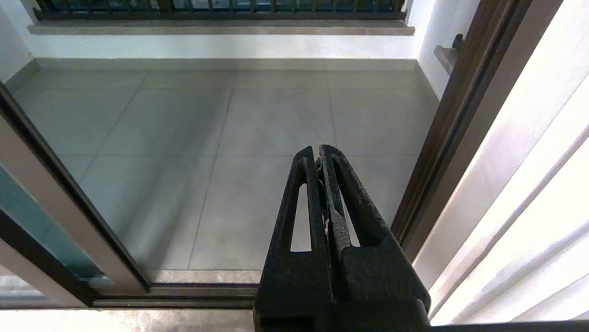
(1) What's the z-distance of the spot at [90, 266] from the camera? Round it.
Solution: 102 centimetres
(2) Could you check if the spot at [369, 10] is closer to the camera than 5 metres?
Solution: yes
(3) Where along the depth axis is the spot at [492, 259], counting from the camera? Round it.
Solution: 54 centimetres
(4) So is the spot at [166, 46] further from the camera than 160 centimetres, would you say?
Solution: yes
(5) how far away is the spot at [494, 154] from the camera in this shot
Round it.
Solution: 46 centimetres
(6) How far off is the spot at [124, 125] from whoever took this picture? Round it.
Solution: 167 centimetres
